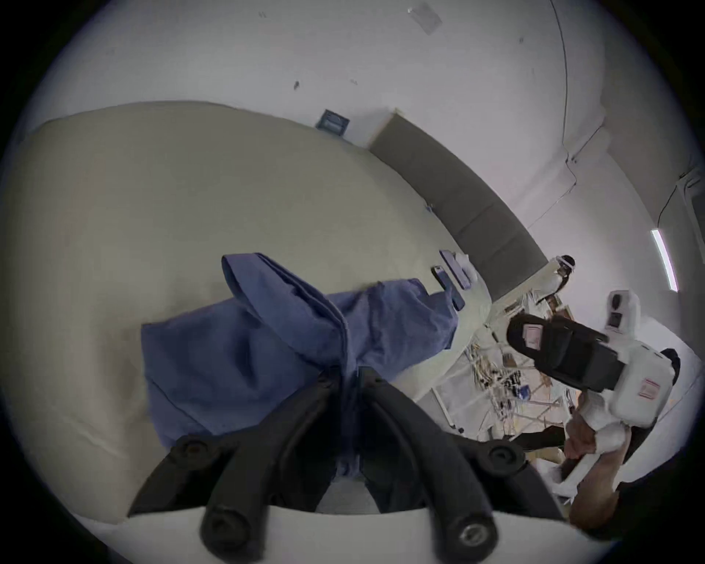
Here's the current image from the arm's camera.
The spot at (219, 222) and the spot at (459, 311): which one is nearer to the camera?
Options: the spot at (219, 222) | the spot at (459, 311)
Answer: the spot at (219, 222)
What's the range from the camera to the spot at (466, 183)?
Options: 35 centimetres | 76 centimetres
Answer: 76 centimetres
Tell me how far into the scene the spot at (383, 399) sits, measured from the camera.
Options: 16 centimetres | 8 centimetres | 4 centimetres | 2 centimetres
Answer: 8 centimetres
Judging by depth only, is the spot at (496, 247) nearer to the viewer than the spot at (287, 198)?
Options: Yes | No
Answer: No
What's the distance from my viewpoint to the spot at (533, 271)?
Options: 33 centimetres | 10 centimetres | 18 centimetres | 61 centimetres
Answer: 61 centimetres
